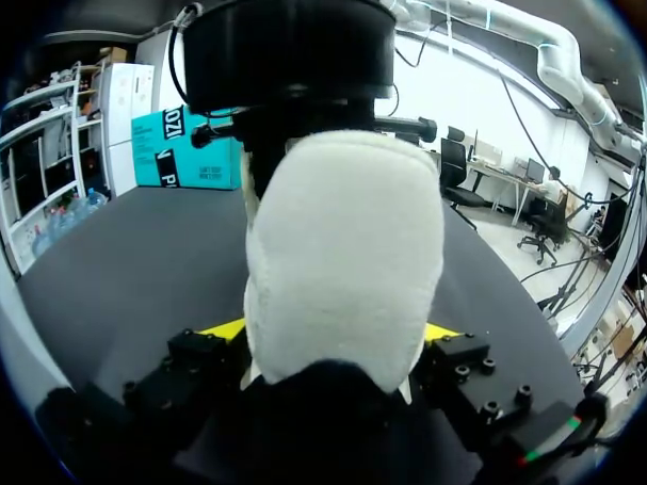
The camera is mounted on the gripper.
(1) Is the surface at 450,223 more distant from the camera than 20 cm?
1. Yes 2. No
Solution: 1. Yes
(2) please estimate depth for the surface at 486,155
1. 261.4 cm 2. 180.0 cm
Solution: 1. 261.4 cm
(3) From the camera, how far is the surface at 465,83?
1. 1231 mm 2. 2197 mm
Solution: 2. 2197 mm
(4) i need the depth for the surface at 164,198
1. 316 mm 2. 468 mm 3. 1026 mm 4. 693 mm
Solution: 1. 316 mm
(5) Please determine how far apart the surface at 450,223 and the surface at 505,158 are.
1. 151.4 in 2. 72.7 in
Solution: 1. 151.4 in
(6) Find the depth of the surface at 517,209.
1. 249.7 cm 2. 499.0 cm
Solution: 1. 249.7 cm
